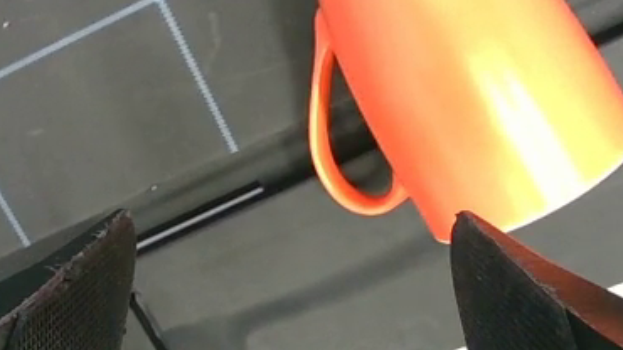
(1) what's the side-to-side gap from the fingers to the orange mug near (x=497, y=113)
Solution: right: 6.2 cm
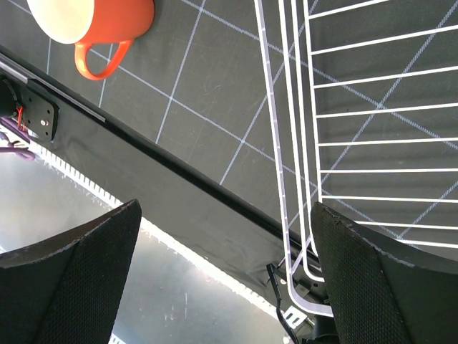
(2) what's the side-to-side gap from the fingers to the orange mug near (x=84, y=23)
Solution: left: 13.6 cm
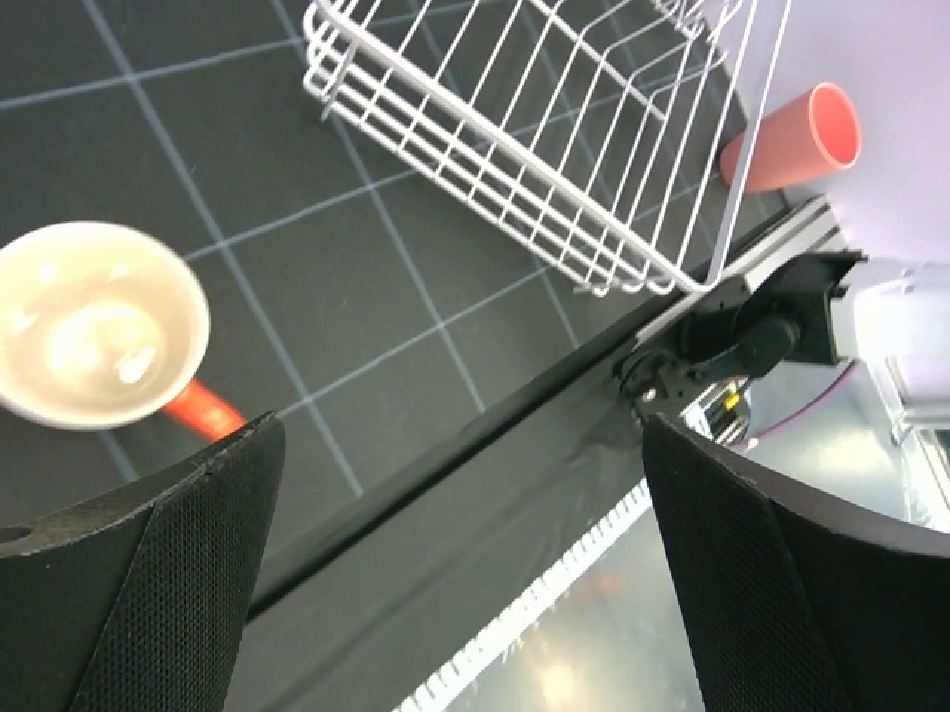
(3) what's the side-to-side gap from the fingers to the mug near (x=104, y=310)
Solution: left: 19.4 cm
